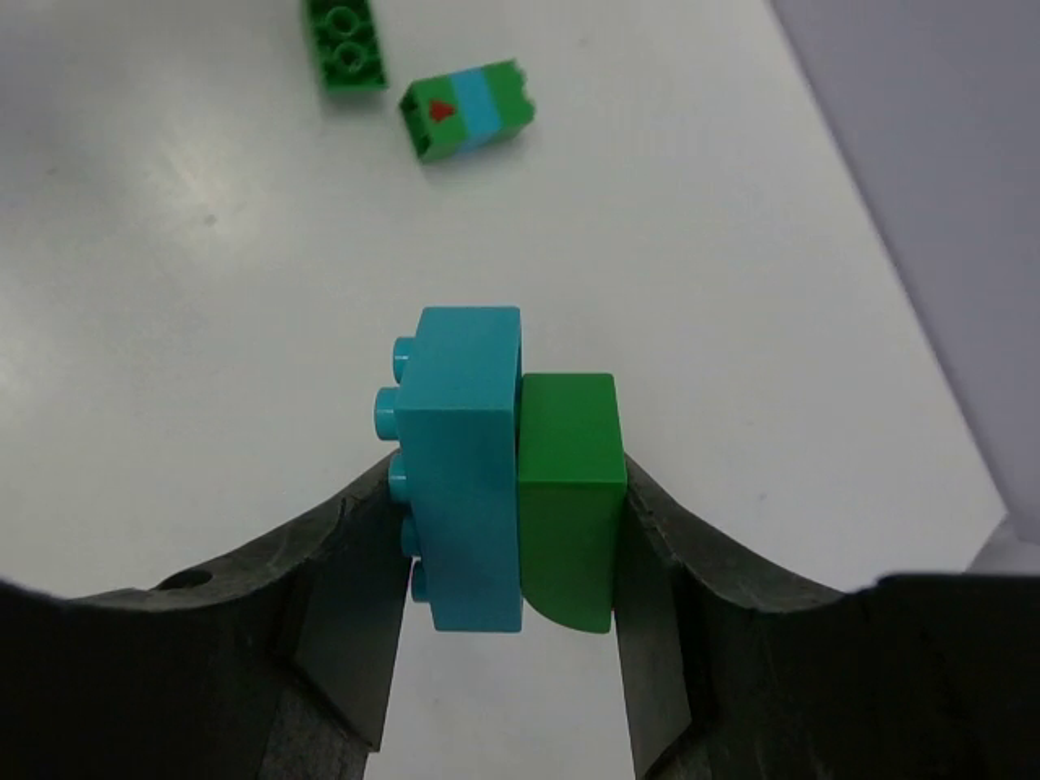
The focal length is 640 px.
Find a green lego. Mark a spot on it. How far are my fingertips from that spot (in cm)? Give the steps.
Where the fingertips would meet: pixel (509, 465), depth ≈ 14.9 cm
Green lego: pixel (572, 475), depth ≈ 10.9 cm
Ahead = object depth − fingertip depth = 10.9 − 14.9 = -4.0 cm
Right of the fingertips ≈ 1.2 cm
Down from the fingertips ≈ -0.3 cm
Straight-line distance = √(ahead² + right² + down²) = √((-4.0)² + 1.2² + (-0.3)²) = 4.2 cm
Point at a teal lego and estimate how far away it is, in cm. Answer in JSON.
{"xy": [449, 413], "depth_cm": 10.0}
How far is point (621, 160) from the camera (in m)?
0.385
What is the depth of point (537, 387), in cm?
12.9
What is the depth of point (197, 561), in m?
0.302
